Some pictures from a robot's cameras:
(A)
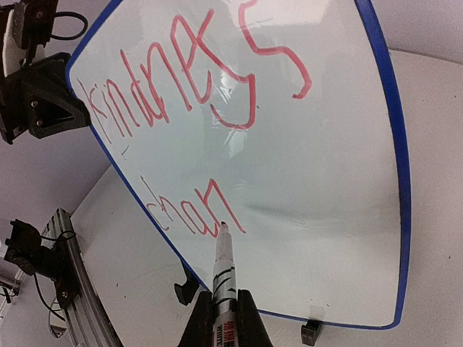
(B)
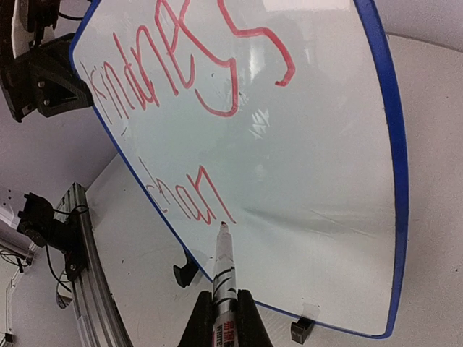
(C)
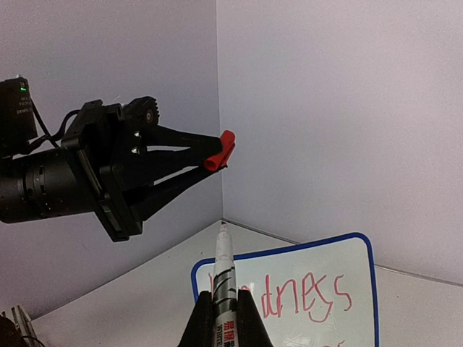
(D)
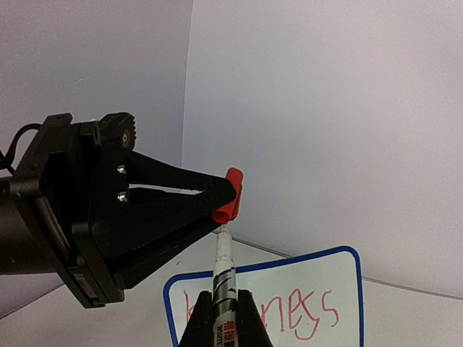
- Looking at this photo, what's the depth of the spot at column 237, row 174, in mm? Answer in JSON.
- {"estimate_mm": 162}
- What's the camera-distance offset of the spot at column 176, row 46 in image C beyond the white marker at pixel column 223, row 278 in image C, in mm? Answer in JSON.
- {"estimate_mm": 560}
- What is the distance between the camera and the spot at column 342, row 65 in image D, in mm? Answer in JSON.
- {"estimate_mm": 532}
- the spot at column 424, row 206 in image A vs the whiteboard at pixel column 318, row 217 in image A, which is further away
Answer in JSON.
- {"estimate": "spot at column 424, row 206 in image A"}
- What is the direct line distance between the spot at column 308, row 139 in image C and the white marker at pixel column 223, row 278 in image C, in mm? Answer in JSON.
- {"estimate_mm": 634}
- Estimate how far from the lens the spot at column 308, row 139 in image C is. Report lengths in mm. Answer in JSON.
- {"estimate_mm": 671}
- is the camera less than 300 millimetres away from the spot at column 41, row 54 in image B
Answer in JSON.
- {"estimate": true}
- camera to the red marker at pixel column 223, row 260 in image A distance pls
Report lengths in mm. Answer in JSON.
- {"estimate_mm": 113}
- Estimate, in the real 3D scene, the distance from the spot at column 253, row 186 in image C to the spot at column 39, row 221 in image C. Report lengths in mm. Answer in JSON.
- {"estimate_mm": 647}
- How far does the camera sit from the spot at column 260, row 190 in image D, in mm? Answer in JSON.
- {"estimate_mm": 724}
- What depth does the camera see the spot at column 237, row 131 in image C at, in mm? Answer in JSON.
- {"estimate_mm": 821}
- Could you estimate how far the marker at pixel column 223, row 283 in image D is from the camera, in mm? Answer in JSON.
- {"estimate_mm": 96}
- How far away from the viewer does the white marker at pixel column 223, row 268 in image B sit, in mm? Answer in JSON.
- {"estimate_mm": 102}
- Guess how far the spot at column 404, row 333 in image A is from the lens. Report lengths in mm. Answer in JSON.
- {"estimate_mm": 166}
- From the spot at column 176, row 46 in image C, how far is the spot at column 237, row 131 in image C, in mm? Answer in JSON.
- {"estimate_mm": 337}
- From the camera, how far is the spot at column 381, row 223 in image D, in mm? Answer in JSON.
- {"estimate_mm": 567}
